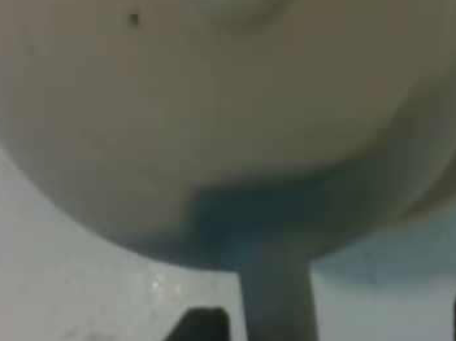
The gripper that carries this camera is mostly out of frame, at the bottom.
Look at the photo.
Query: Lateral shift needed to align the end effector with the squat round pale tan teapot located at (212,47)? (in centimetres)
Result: Left 1.6 centimetres
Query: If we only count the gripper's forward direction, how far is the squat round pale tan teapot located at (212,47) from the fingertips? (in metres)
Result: About 0.012 metres
